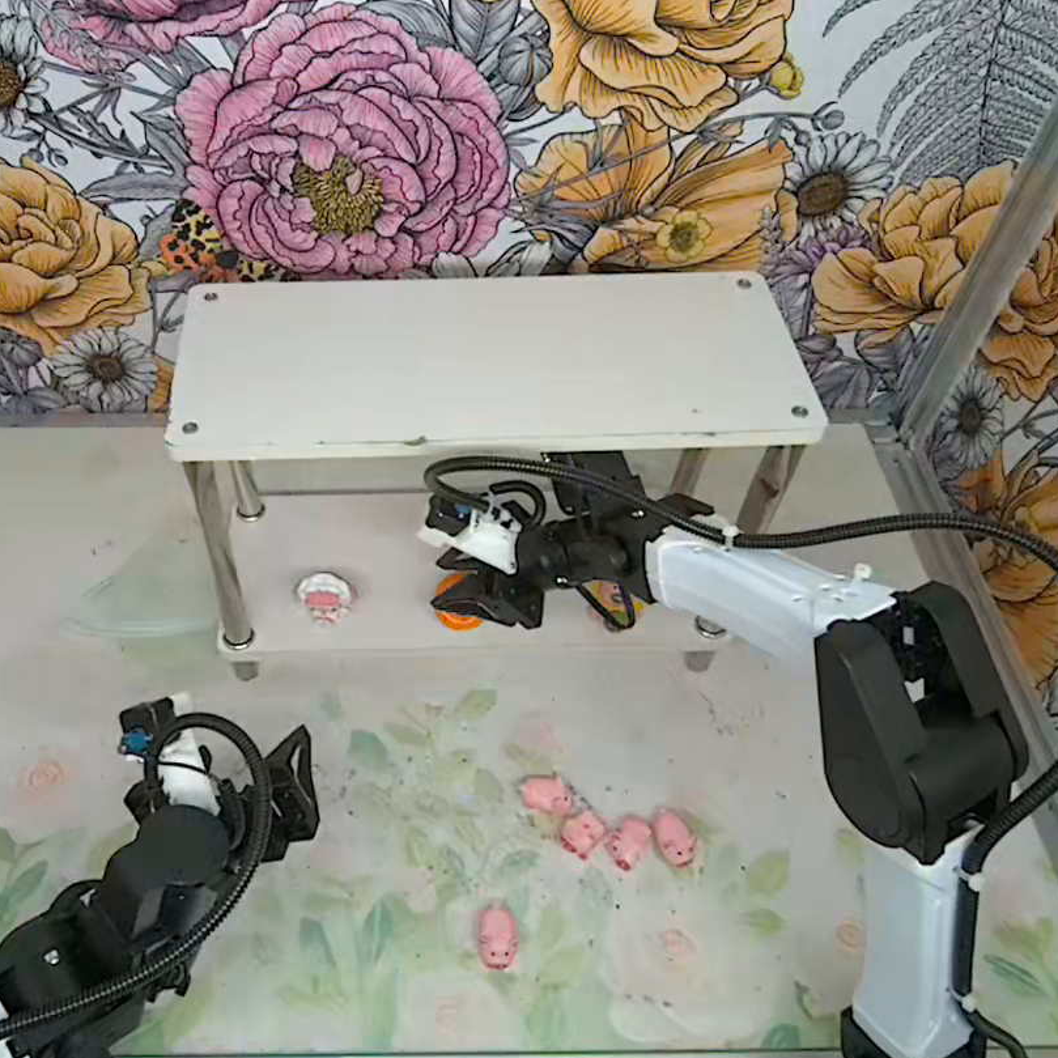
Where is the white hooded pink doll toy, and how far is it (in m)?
(324, 597), 0.922 m
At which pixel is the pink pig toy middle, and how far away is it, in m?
(628, 841), 0.870 m
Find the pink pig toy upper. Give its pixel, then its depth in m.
(548, 794), 0.900 m
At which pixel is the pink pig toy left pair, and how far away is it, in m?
(580, 833), 0.874 m
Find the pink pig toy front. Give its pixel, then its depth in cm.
(497, 934), 82.6 cm
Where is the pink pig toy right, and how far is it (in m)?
(668, 831), 0.883 m
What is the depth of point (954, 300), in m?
1.147
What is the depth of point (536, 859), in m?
0.882
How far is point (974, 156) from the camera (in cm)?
101.6
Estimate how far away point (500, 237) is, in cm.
107.0
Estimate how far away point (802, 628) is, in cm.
59.5
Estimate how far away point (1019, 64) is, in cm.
94.2
